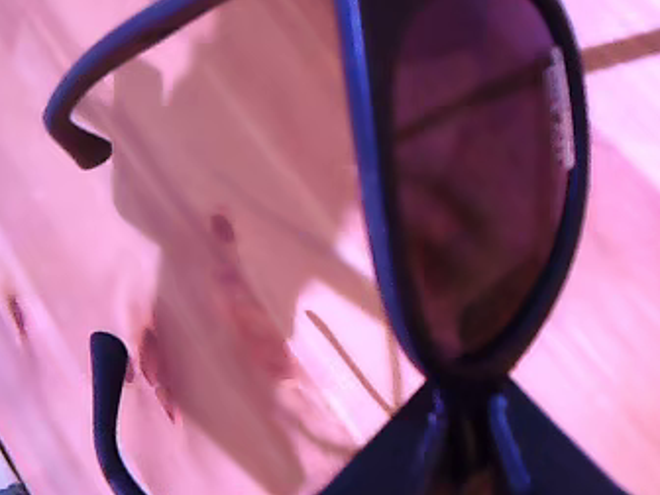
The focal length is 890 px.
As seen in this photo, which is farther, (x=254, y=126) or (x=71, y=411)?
(x=71, y=411)

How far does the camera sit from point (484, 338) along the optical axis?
0.412ft

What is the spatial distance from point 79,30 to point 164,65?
0.198 ft

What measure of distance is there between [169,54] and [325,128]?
0.083m

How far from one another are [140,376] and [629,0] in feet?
0.897

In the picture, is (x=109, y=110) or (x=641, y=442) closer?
(x=641, y=442)

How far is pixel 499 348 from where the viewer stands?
4.93 inches

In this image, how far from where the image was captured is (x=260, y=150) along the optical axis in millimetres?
288

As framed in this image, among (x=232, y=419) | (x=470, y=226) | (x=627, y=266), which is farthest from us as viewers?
(x=232, y=419)

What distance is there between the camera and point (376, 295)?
0.263 metres

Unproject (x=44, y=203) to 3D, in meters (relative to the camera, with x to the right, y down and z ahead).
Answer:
(-0.128, -0.020, 0.421)

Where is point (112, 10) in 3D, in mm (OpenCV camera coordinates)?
(-79, -87, 337)

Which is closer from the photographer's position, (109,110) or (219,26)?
(219,26)

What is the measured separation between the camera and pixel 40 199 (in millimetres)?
424

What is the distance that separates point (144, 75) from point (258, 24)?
0.239 ft

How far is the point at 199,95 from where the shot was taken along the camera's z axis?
12.12 inches

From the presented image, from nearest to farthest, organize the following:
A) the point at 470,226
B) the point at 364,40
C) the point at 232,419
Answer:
1. the point at 364,40
2. the point at 470,226
3. the point at 232,419

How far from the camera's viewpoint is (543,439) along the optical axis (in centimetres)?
10.7

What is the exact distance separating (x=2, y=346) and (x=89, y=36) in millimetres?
213

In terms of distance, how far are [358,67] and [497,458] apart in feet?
0.176

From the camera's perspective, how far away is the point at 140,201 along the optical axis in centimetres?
35.5

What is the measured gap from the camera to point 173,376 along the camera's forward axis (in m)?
0.367

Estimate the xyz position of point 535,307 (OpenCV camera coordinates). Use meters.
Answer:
(0.031, 0.009, 0.132)
